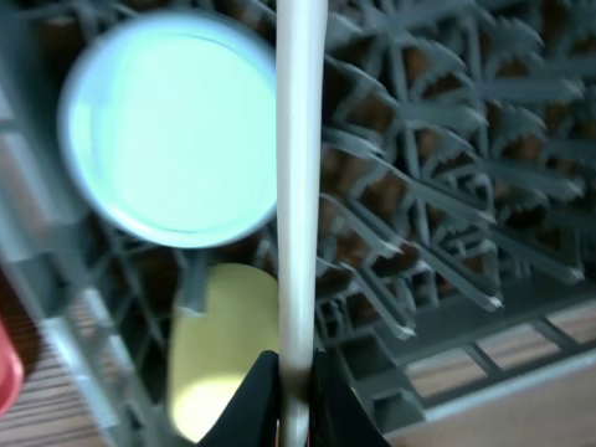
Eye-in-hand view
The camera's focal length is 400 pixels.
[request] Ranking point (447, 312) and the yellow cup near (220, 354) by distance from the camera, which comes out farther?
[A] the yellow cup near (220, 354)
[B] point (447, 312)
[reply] B
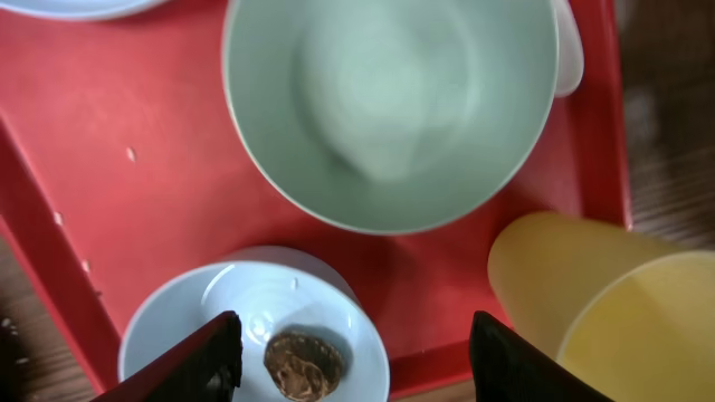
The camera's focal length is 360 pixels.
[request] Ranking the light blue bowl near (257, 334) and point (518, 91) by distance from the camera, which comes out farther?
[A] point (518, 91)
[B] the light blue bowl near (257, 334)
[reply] B
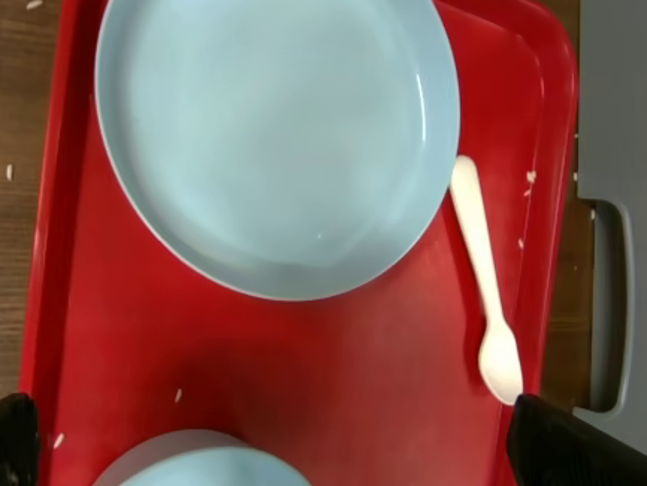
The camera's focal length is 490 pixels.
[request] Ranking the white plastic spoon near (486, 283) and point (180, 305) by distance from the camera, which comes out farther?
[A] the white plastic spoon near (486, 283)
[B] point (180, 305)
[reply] A
